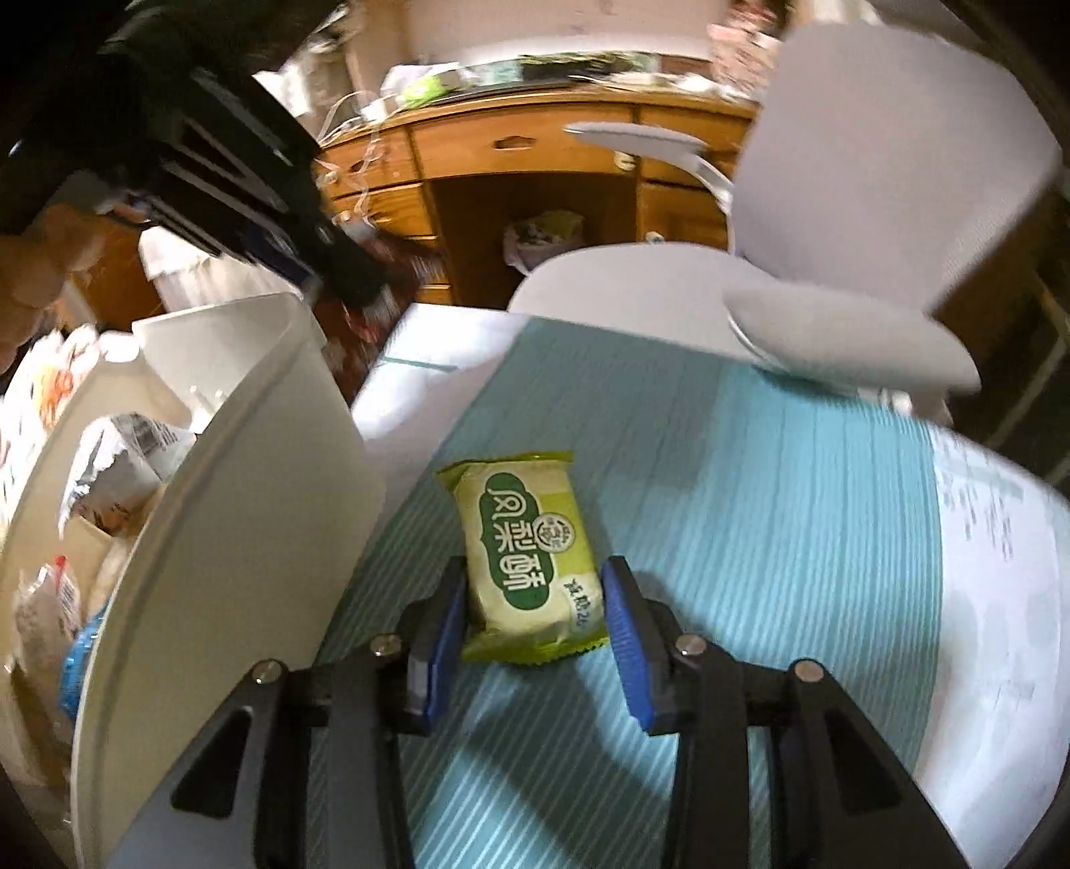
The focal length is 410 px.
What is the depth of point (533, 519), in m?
0.125
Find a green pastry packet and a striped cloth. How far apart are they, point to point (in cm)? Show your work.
Green pastry packet: pixel (525, 555), depth ~ 11.7 cm
Striped cloth: pixel (770, 509), depth ~ 14.3 cm
Offset in the image plane ~ 9.5 cm
Depth offset = 14.3 - 11.7 = 2.6 cm
Straight-line distance = sqrt(offset in the image plane**2 + depth offset**2) = sqrt(9.5**2 + 2.6**2) = 9.8 cm
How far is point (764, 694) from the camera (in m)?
0.063
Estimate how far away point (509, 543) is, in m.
0.119
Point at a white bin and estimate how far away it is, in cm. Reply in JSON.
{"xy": [221, 509], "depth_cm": 7.3}
